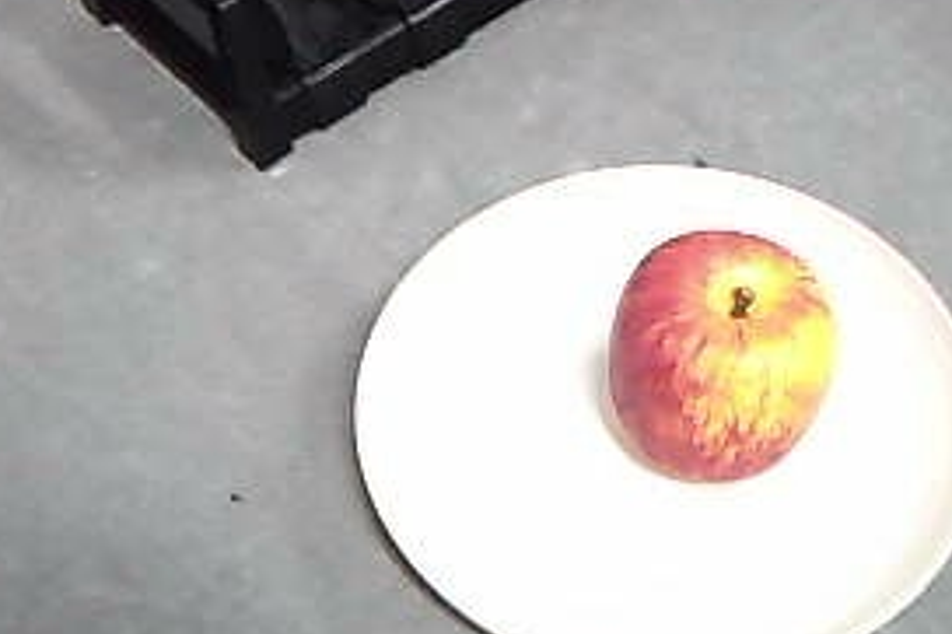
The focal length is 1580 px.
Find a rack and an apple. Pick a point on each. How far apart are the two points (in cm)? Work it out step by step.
Rack: pixel (260, 36), depth ≈ 56.5 cm
Apple: pixel (726, 341), depth ≈ 47.6 cm
Gap in the image plane ≈ 19.3 cm
Depth gap = 56.5 - 47.6 = 8.9 cm
Distance = √(gap in the image plane² + depth gap²) = √(19.3² + 8.9²) = 21.3 cm
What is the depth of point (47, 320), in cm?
55.2
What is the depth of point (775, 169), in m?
0.595
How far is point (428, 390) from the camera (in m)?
0.518
